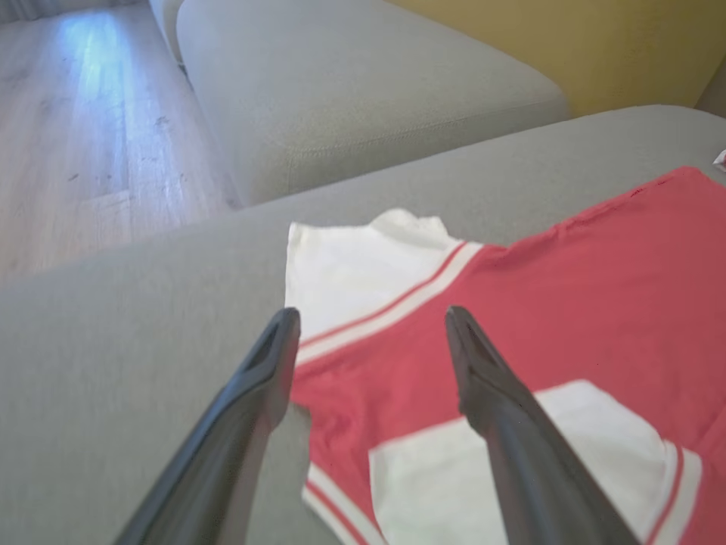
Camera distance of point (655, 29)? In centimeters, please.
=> 55.3cm
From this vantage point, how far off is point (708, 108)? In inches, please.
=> 28.3in
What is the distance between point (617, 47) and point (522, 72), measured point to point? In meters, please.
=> 0.148m
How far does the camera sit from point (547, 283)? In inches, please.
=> 9.6in
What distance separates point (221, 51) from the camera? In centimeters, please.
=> 74.4cm
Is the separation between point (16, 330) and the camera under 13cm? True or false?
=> False
